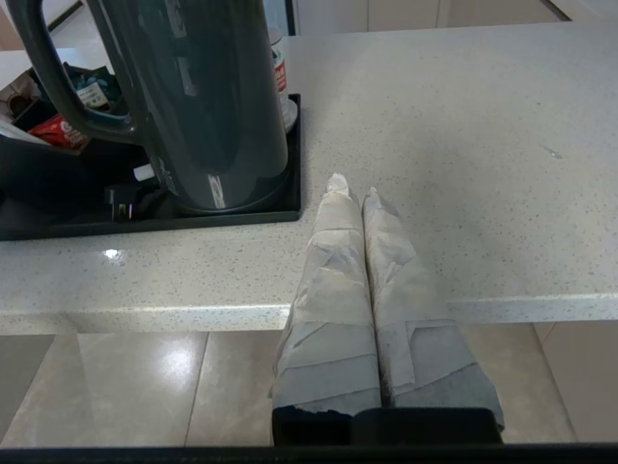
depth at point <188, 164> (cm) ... 37.2
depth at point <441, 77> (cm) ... 57.6
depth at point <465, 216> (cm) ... 39.4
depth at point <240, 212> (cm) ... 41.1
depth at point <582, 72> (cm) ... 55.6
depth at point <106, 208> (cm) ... 43.2
